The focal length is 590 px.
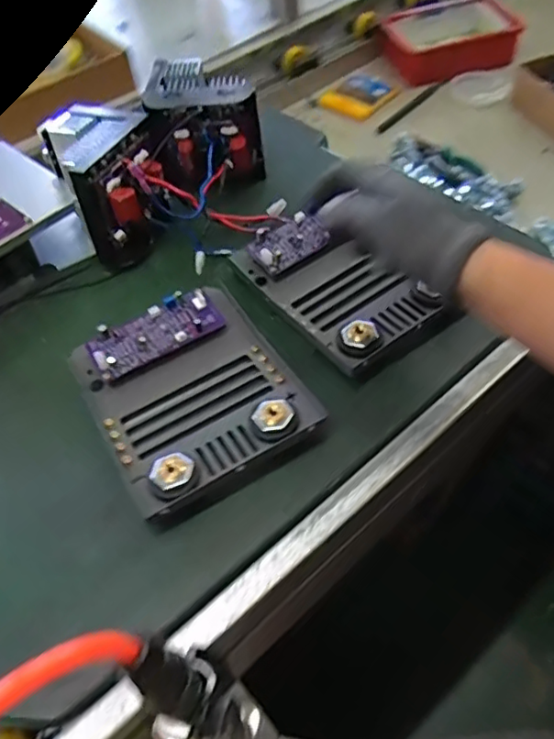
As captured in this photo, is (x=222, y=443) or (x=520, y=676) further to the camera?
(x=520, y=676)

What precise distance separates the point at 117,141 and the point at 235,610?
43.3cm

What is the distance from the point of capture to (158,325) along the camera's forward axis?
1.675 feet

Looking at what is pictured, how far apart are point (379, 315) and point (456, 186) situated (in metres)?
0.326

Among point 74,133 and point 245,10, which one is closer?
point 74,133

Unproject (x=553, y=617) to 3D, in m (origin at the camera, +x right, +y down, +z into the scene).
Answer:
(0.500, 0.449, 1.067)

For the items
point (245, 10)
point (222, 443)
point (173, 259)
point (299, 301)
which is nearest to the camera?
point (222, 443)

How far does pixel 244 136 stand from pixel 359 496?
0.405 metres

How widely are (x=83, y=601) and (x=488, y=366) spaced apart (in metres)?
0.357

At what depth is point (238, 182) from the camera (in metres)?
0.666

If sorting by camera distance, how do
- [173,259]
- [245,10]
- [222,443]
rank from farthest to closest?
[245,10], [173,259], [222,443]

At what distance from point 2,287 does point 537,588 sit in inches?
40.51

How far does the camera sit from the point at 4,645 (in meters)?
0.382

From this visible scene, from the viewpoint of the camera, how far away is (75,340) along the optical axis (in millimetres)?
560

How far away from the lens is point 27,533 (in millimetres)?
442

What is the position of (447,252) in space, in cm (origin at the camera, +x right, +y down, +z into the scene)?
(11.2, -7.7, 38.9)

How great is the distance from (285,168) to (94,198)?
24.9 centimetres

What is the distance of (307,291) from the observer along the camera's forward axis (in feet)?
1.762

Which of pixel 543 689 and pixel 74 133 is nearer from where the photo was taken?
pixel 74 133

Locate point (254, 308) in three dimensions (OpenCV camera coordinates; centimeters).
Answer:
(-2.1, -5.7, 54.9)

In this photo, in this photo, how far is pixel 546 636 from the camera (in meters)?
1.049

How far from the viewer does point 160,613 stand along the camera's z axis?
0.397 m

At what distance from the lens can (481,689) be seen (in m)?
1.006
